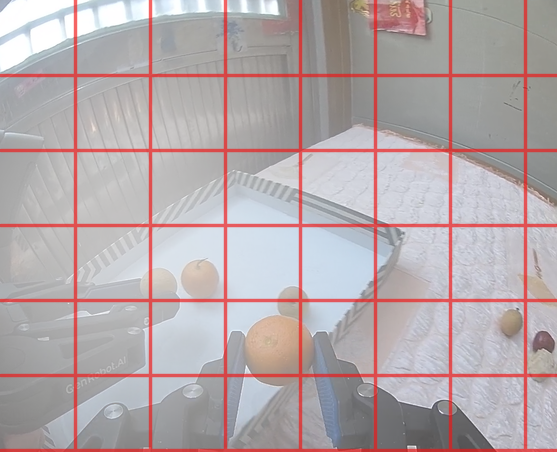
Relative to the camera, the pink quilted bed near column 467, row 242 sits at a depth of 10 inches.
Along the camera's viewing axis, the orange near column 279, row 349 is 4 inches out.
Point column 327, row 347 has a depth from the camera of 4 inches.
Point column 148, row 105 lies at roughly 15 inches from the camera.
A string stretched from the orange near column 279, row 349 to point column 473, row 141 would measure 29 inches.
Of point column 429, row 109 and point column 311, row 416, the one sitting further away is point column 429, row 109.
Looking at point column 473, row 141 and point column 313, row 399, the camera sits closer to point column 313, row 399.
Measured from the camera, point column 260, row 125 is 23 inches away.
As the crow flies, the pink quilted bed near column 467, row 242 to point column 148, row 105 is 19 inches.
